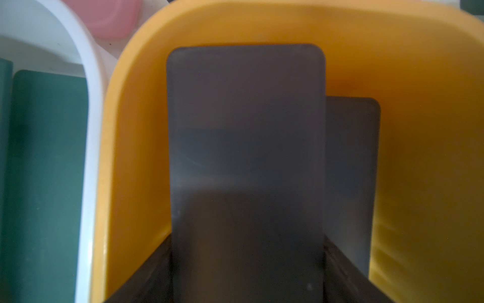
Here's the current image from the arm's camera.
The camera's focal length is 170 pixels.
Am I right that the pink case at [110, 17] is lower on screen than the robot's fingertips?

No

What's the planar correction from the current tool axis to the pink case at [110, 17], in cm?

Left by 11.4 cm, then up by 11.6 cm

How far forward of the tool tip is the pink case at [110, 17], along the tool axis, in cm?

10.5 cm

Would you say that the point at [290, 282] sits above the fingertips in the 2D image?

No

